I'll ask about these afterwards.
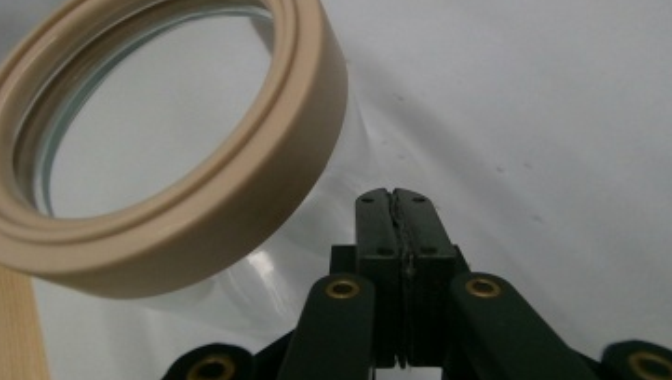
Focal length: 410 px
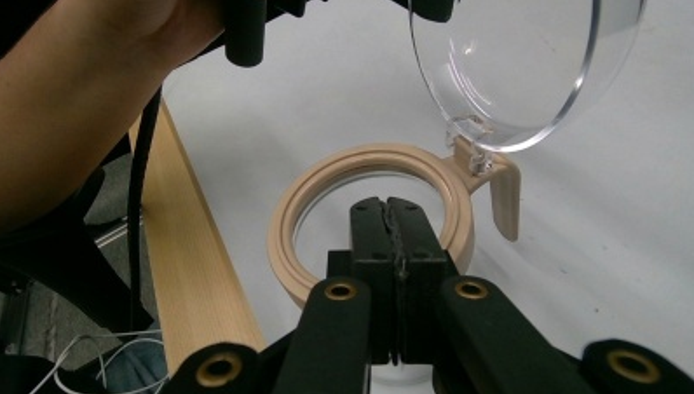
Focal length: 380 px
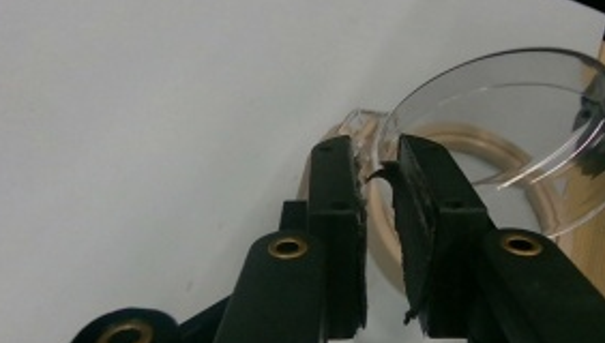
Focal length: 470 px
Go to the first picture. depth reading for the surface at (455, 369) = 3 in
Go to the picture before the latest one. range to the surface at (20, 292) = 47 in
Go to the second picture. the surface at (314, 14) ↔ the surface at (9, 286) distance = 53 in
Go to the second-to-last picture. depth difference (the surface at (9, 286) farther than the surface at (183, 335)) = 37 in
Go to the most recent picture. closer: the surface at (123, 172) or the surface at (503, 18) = the surface at (123, 172)
